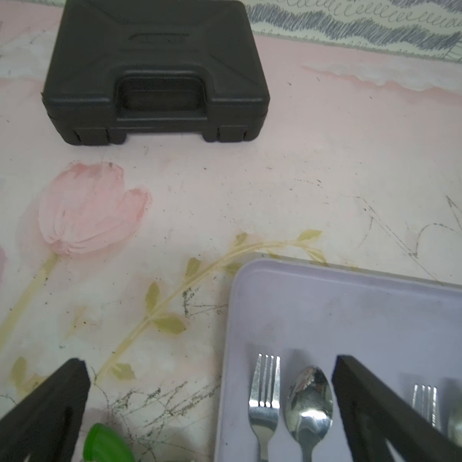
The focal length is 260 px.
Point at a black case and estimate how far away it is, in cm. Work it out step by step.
Location: (156, 67)
Edge pixels: (47, 72), (263, 72)
Span in the image = 263 - 47 = 216 px
Physical span ≈ 22.8 cm
Depth = focal length × physical span / span in the image = 260 × 22.8 / 216 = 27.4 cm
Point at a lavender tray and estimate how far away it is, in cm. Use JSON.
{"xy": [405, 320], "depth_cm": 24.3}
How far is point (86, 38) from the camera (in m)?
0.291
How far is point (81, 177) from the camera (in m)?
0.290
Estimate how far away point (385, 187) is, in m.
0.314
